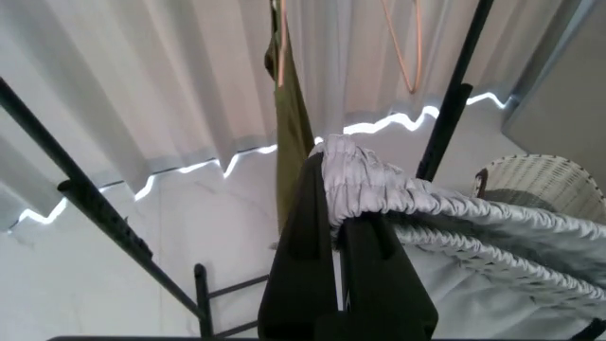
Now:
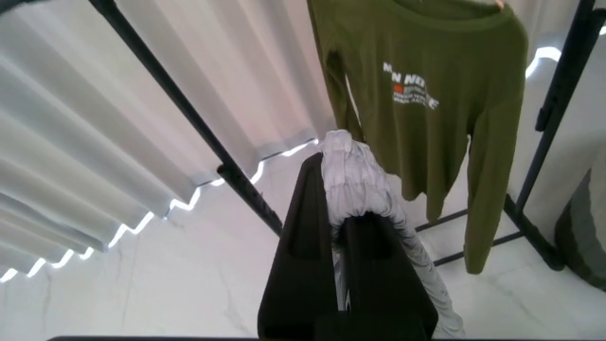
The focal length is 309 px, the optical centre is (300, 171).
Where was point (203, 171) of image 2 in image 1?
hidden
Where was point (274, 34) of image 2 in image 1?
[179, 40]
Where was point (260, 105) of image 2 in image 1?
[156, 114]
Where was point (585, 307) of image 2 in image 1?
out of view
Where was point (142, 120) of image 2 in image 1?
out of view
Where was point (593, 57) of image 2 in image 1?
[462, 122]
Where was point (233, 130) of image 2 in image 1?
[119, 136]
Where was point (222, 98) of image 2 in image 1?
[108, 97]
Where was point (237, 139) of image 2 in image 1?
[123, 147]
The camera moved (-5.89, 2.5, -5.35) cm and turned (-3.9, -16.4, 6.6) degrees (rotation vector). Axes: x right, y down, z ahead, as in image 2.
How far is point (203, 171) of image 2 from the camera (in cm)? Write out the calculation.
Match in image 1: hidden, so can't triangulate
Estimated depth ≈ 162.6 cm
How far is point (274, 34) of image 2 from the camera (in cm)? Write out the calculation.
Match in image 1: (179, 40)
Lens distortion: small
With the camera's turn undone = (179, 40) rotated by (3.9, 16.4, -6.6) degrees = (256, 34)
Disparity in x = 256 - 274 = -18 px
Pixels from centre = 256 - 300 = -44 px
Depth = (focal length × move right - pixels from centre × move ahead) / disparity = (309 × (-5.89) - (-44) × (-5.35)) / (-18) = (-1820.01 - 235.4) / (-18) = -2055.41 / (-18) = 114.2 cm
